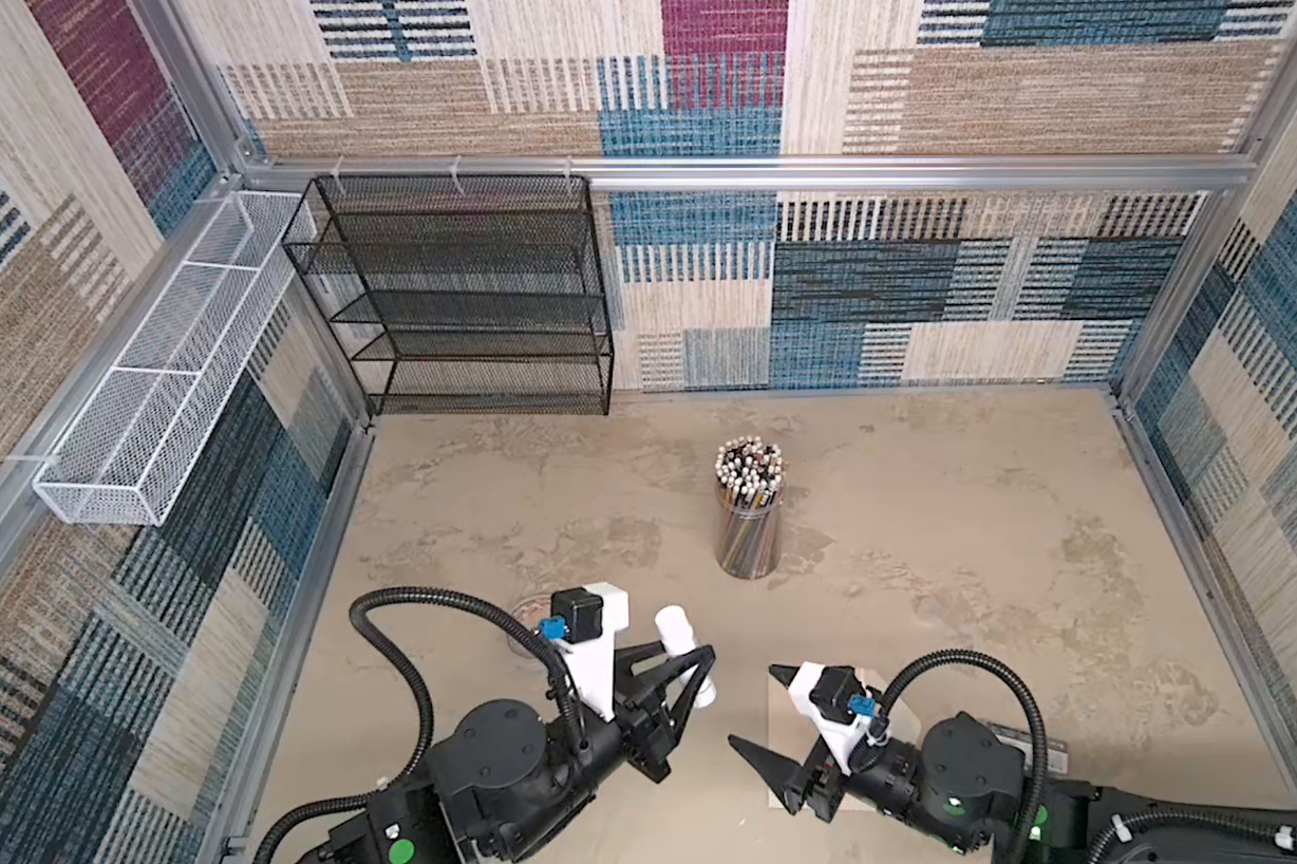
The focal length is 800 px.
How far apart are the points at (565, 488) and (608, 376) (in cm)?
17.1
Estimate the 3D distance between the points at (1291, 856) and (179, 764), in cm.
98.5
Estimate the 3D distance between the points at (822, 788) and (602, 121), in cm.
74.8
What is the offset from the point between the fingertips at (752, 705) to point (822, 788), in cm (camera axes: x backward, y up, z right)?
8.7, -3.9, 5.0
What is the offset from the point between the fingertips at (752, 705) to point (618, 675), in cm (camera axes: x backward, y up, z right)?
10.6, 5.3, -10.5
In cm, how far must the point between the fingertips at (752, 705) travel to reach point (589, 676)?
19.8
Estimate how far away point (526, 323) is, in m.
1.156
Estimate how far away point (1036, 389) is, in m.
1.258
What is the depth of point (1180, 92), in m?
0.914
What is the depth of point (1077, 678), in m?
0.935
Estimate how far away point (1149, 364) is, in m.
1.202
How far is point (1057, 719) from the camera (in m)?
0.906
